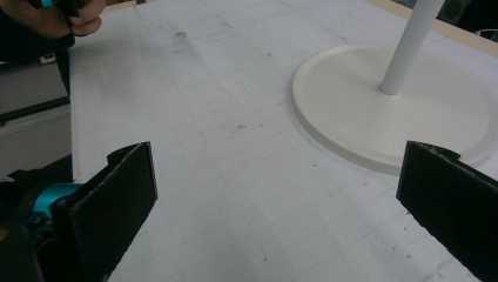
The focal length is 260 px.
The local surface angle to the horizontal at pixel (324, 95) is 2°.
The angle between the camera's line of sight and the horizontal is 47°.
